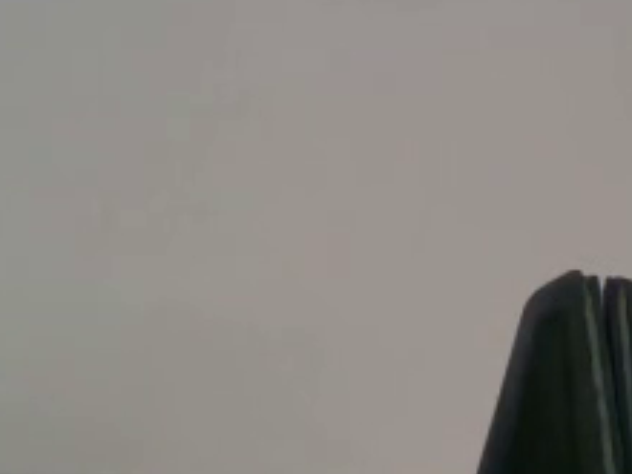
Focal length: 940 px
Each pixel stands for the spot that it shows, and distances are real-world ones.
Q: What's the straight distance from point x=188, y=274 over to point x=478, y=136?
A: 5.5 inches
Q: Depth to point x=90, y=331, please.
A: 14.0 inches
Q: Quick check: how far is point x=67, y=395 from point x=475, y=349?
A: 5.4 inches
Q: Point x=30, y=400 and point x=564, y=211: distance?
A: 8.2 inches
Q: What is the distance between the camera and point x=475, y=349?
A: 13.1 inches
